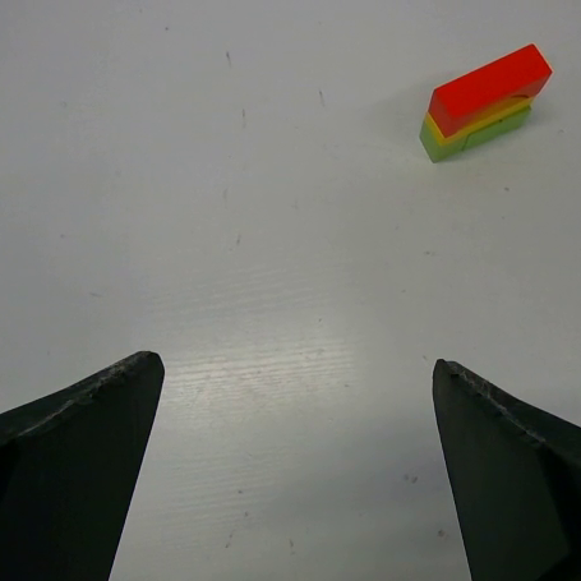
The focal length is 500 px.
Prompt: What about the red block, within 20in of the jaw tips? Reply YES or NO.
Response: YES

